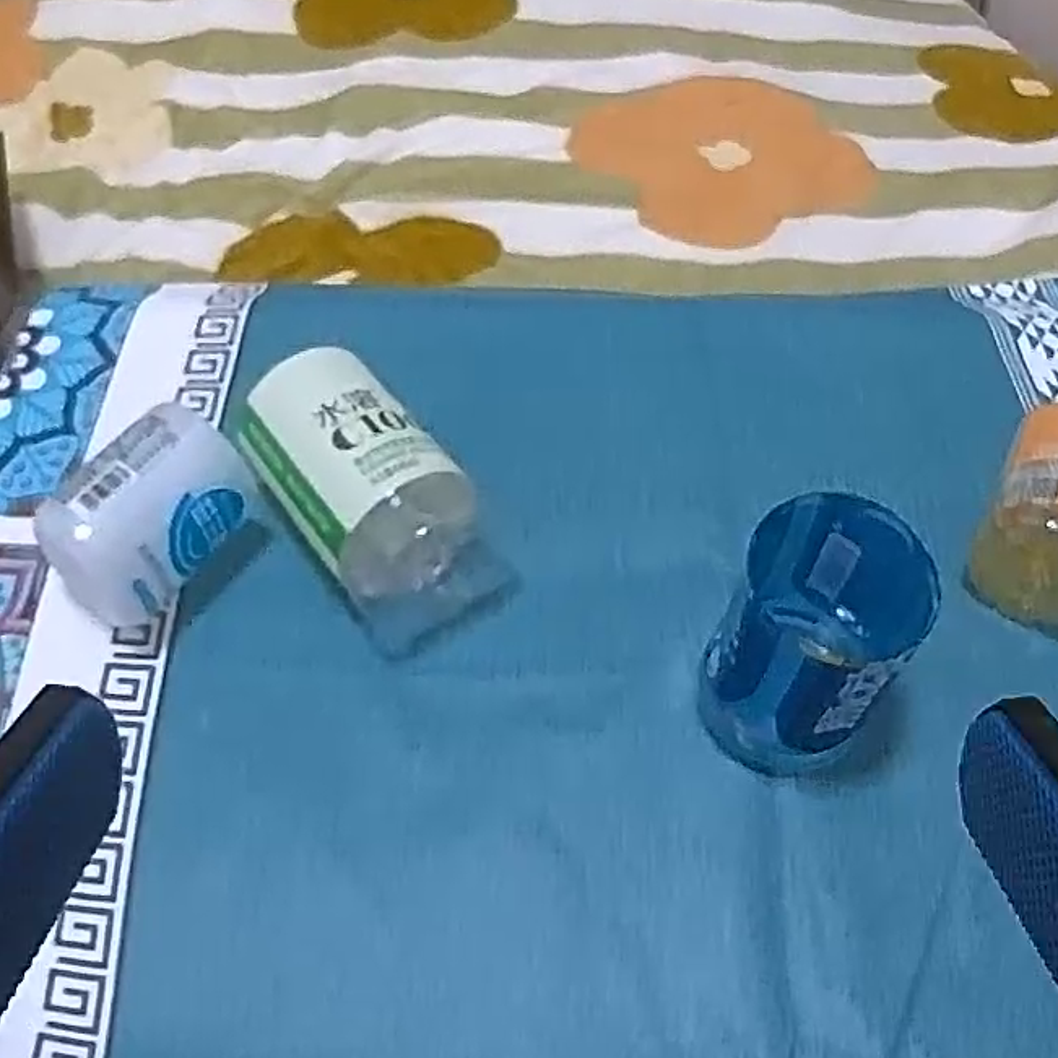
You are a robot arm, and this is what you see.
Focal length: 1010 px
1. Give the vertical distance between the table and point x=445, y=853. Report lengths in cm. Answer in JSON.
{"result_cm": 0.0}
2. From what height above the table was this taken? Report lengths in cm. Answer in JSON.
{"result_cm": 33.4}
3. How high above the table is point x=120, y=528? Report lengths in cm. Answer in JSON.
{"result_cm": 5.4}
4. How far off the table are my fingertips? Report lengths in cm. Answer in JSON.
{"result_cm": 21.5}
